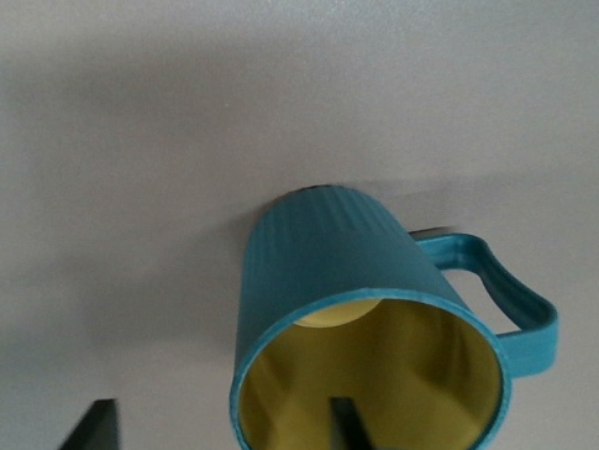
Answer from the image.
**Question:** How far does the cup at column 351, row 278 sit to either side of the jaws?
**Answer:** Right by 3.8 cm

